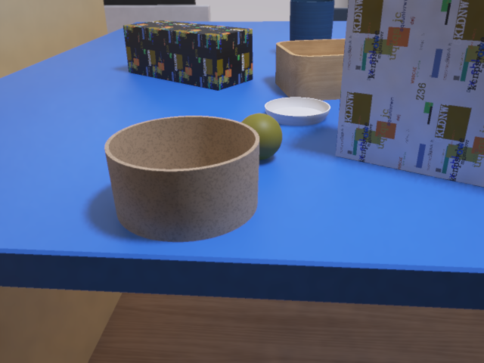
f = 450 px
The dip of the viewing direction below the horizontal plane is 26°.
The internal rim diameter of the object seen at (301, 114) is 6.9 cm.
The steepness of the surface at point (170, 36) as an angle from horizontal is 90°.
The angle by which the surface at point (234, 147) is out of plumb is 1°.
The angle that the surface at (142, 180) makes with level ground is 89°.
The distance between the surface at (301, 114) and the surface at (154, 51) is 27.3 cm.
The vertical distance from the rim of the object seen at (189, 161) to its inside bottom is 4.7 cm.
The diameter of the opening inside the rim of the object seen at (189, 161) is 9.7 cm.
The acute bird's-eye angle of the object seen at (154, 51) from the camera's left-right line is 39°.
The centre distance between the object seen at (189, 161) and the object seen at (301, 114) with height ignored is 21.9 cm.
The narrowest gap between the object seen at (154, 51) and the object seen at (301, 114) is 11.3 cm.
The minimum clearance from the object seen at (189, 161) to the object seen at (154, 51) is 26.0 cm.
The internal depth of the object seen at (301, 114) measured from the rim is 1.0 cm.
